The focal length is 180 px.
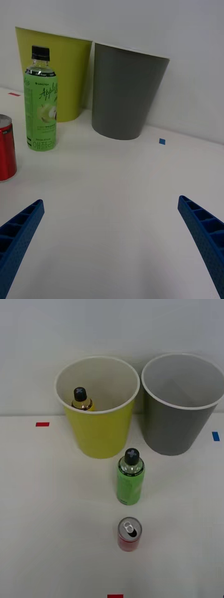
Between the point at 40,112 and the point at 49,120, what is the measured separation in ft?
0.09

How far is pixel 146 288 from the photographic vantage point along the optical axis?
0.21m

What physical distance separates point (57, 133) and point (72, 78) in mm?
155

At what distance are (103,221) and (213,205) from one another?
0.23 m

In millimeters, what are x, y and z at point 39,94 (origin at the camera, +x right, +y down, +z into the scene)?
(-134, -103, 340)

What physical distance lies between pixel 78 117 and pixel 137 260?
1.545 ft

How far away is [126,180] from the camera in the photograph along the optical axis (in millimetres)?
376

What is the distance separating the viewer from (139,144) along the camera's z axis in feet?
1.71

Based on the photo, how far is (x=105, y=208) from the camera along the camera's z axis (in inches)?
12.05

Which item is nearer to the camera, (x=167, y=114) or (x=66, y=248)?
(x=66, y=248)

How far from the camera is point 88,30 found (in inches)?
21.79

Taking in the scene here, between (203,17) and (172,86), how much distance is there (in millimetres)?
187

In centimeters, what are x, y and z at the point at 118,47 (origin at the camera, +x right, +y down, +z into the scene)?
(1.5, -21.8, 38.7)

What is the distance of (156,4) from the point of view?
48.8 centimetres

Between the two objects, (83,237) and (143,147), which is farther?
(143,147)

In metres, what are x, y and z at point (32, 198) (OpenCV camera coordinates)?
(-0.128, 0.079, 0.296)

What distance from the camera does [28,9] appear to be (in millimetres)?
561

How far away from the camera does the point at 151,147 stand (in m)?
0.52

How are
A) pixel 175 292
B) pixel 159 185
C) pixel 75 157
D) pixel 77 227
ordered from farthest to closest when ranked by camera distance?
pixel 75 157, pixel 159 185, pixel 77 227, pixel 175 292

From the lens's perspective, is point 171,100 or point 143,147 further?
point 171,100

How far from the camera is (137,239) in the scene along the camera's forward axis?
0.878ft

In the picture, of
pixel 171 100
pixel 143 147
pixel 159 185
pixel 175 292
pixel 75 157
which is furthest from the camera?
pixel 171 100

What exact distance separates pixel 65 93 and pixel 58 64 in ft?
0.26
